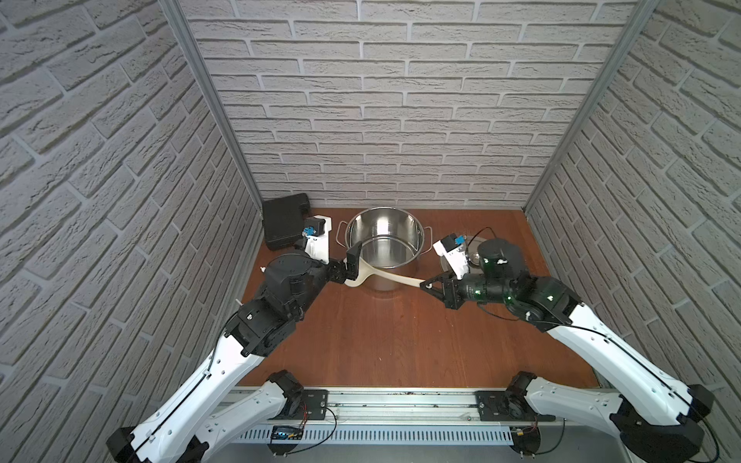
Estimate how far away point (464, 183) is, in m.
1.185
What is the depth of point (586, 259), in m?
0.915
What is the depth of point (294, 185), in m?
1.188
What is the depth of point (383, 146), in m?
1.044
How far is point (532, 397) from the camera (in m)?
0.624
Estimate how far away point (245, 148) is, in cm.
103.7
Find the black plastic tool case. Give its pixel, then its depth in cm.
(281, 212), 113.4 cm
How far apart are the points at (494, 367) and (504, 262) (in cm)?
51.5
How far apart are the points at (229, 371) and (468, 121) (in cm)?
96.8
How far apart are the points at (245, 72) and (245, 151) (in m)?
0.288
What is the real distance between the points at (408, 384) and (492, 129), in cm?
87.4
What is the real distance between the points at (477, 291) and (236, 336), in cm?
43.0
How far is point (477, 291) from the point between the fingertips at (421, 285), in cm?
14.1
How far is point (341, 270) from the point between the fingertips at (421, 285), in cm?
20.1
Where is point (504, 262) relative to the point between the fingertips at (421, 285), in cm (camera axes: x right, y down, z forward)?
11.7, -7.0, -17.3
